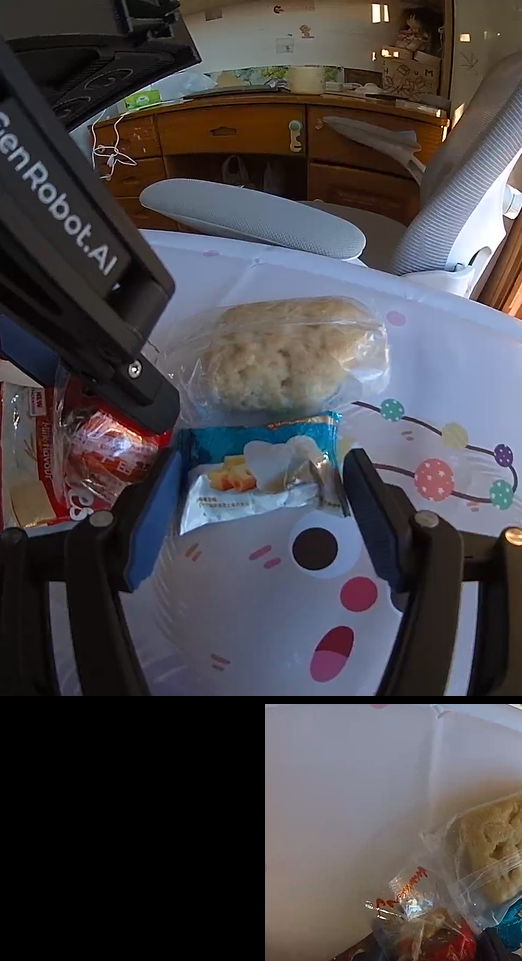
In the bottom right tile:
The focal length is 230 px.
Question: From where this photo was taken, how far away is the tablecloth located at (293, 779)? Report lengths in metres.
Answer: ~0.141 metres

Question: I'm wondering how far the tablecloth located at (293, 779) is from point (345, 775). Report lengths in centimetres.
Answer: ~3.6 centimetres

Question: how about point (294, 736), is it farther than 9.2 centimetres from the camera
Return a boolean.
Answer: True

